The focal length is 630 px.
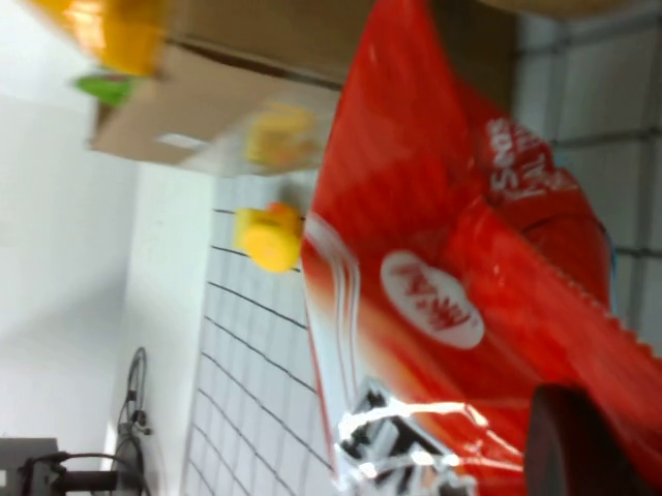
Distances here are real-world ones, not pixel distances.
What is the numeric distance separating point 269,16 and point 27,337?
1.39 meters

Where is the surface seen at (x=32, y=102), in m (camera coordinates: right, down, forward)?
(-0.653, -0.352, 1.397)

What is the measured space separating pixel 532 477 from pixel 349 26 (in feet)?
0.57

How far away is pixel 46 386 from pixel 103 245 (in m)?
0.34

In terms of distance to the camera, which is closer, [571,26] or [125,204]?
[571,26]

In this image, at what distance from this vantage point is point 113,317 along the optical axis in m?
1.49

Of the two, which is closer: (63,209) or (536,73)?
(536,73)

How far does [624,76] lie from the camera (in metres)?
0.22

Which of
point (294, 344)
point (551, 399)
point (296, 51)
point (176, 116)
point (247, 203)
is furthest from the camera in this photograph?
point (247, 203)

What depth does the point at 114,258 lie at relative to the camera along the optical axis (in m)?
1.49

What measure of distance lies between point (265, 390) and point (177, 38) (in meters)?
0.34

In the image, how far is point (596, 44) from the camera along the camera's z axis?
0.764 feet

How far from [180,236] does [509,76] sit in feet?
1.99

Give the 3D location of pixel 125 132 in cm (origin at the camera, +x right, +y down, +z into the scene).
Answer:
(-11.4, -7.3, 35.5)

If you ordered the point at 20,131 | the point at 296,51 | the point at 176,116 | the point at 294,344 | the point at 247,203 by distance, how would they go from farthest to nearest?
the point at 20,131 → the point at 247,203 → the point at 294,344 → the point at 176,116 → the point at 296,51

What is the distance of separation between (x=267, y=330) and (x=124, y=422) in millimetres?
699

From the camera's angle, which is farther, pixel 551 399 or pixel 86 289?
pixel 86 289

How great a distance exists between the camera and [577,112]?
0.24 metres

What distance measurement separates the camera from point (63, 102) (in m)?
1.38

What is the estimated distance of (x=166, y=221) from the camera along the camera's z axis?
0.91 metres

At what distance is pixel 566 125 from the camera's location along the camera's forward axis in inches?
9.63

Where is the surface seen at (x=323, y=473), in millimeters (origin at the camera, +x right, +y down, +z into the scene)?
(-3, 138, 409)

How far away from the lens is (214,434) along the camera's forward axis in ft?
2.02
